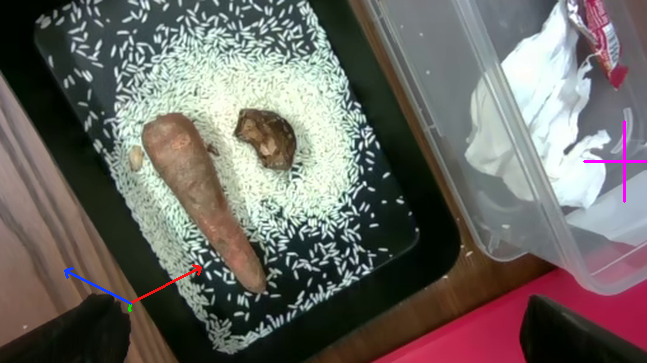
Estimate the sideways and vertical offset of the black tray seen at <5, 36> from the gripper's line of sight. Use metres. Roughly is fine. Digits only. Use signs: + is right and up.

(-0.18, 0.04)

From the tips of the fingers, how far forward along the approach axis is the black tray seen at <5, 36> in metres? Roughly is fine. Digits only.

0.16

